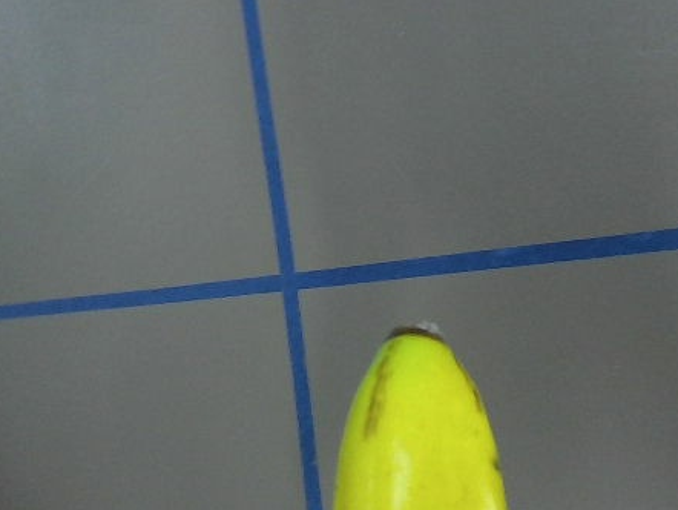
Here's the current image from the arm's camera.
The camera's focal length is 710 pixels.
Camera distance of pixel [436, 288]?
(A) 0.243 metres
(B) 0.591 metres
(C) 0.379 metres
C

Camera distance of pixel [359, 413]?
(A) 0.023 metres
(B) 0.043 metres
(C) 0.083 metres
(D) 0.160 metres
D

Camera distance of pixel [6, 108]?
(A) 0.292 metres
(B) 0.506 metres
B

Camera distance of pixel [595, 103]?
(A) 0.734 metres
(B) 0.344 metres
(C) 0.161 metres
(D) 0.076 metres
B

